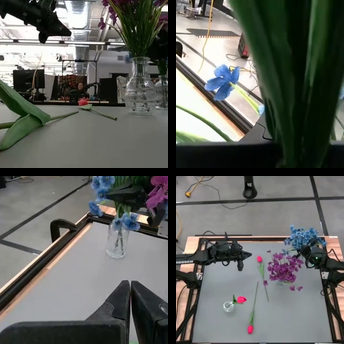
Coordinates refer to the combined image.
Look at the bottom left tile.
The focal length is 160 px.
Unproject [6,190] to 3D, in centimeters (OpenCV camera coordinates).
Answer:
(-147.7, -135.7, 344.8)

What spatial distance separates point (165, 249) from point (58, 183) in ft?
12.76

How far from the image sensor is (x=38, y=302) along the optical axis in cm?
39.1

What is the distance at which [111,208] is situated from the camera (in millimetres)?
768

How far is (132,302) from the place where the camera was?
0.09 meters

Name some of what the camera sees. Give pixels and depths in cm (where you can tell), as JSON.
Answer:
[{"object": "black frame rail", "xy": [29, 277], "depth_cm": 43.9}, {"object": "glass vase", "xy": [116, 245]}]

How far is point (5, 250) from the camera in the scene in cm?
201.7

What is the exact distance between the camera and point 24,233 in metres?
2.27

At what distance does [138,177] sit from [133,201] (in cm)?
4.8

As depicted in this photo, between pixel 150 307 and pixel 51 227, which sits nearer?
pixel 150 307

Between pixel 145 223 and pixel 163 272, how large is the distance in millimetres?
272

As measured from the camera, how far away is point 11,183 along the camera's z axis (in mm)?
3749

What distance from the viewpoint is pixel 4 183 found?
11.630 feet

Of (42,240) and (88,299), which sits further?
(42,240)

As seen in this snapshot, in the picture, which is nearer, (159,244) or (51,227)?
(159,244)

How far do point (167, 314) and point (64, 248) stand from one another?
0.50 m

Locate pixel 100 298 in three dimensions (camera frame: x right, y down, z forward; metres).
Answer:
(0.042, 0.093, 0.391)

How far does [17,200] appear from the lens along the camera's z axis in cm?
309.9
